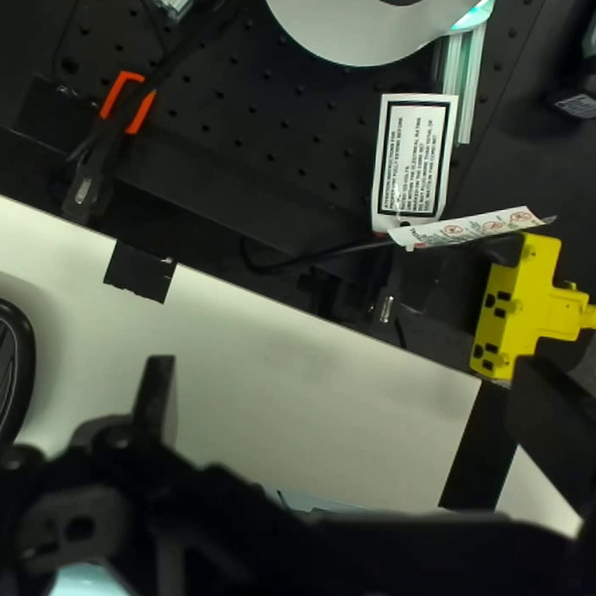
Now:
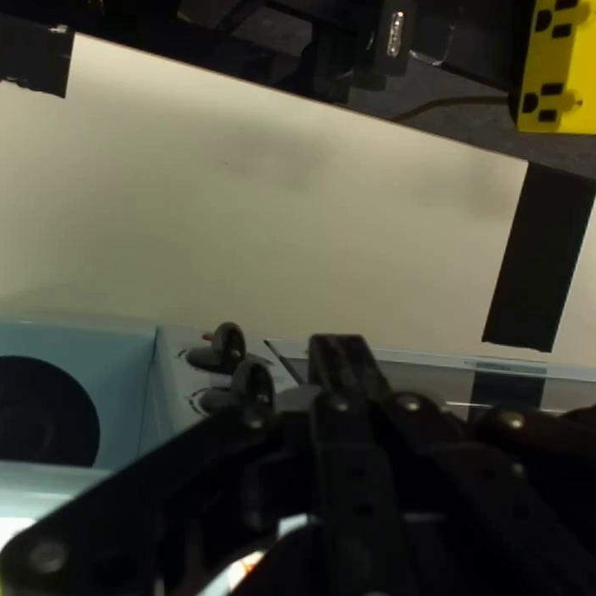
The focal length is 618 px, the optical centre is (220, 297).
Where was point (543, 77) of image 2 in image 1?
[487, 338]
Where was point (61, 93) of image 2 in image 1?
[161, 301]
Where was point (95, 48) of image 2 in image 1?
[189, 274]
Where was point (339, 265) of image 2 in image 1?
[338, 437]
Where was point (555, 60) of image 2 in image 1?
[494, 330]
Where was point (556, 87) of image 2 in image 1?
[494, 348]
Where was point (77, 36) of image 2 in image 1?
[178, 266]
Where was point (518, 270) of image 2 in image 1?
[470, 457]
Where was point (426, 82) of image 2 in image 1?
[412, 319]
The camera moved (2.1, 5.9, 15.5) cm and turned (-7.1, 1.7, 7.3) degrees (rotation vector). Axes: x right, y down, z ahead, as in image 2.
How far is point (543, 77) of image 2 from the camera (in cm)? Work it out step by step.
Same point in image 1: (487, 338)
Lens distortion: small
Without the rotation = (487, 338) rotated by (7.1, -1.7, -7.3) degrees = (464, 229)
Disparity in y = 229 - 77 = 152 px
Pixels from centre = 229 - 297 = -68 px
Depth = (focal length · move down - pixels from centre · move ahead) / disparity = (618 · 5.9 - (-68) · 15.5) / 152 = (3646.2 - (-1054)) / 152 = 4700.2 / 152 = 30.9 cm
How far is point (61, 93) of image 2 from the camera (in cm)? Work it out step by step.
Same point in image 1: (161, 301)
Lens distortion: small
Without the rotation = (161, 301) rotated by (7.1, -1.7, -7.3) degrees = (138, 233)
Disparity in y = 233 - 93 = 140 px
Pixels from centre = 233 - 297 = -64 px
Depth = (focal length · move down - pixels from centre · move ahead) / disparity = (618 · 5.9 - (-64) · 15.5) / 140 = (3646.2 - (-992)) / 140 = 4638.2 / 140 = 33.1 cm
